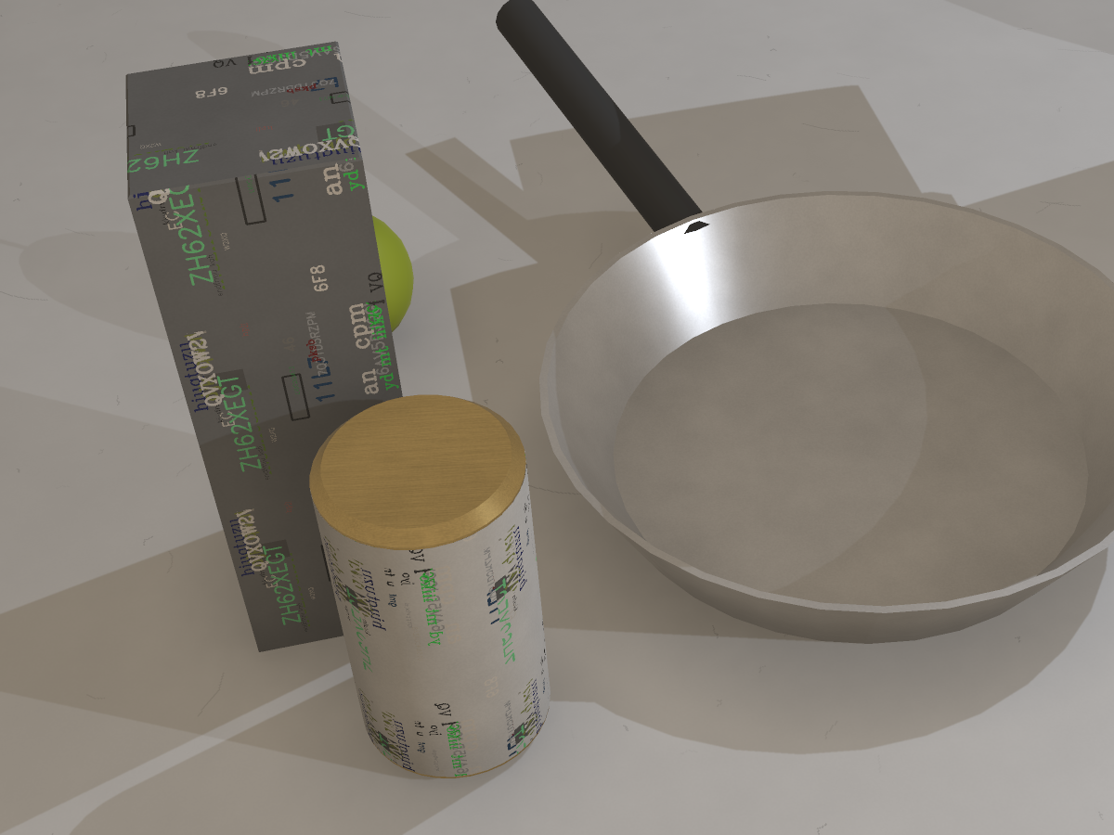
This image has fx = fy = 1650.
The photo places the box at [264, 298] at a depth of 50 centimetres.
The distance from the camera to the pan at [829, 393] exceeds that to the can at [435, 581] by 20 centimetres.
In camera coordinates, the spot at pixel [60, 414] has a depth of 71 centimetres.
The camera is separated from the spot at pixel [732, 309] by 72 centimetres.
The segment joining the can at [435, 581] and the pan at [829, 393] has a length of 25 centimetres.
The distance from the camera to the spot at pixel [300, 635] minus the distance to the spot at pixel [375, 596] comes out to 11 centimetres.
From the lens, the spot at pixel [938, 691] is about 57 centimetres away.
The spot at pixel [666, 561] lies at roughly 57 centimetres from the camera.
